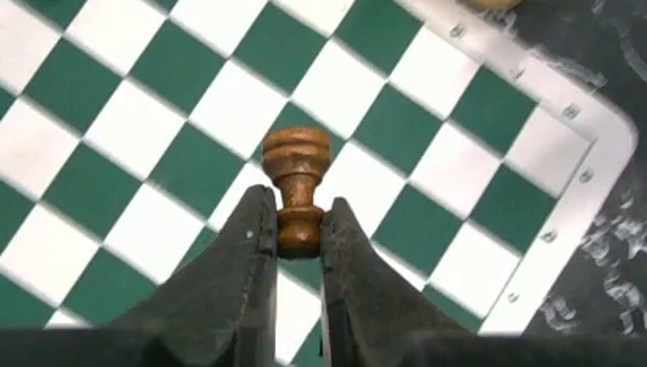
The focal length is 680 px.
In this image, the depth of the spot at pixel column 7, row 123 is roughly thirty-three centimetres.
In this image, the depth of the spot at pixel column 452, row 194 is roughly thirty-six centimetres.
In this image, the depth of the spot at pixel column 161, row 81 is roughly thirty-three centimetres.
In this image, the depth of the spot at pixel column 600, row 88 is roughly thirty-seven centimetres.
In this image, the depth of the spot at pixel column 79, row 181 is roughly thirty-three centimetres.
In this image, the depth of the spot at pixel column 236, row 70 is roughly thirty-four centimetres.
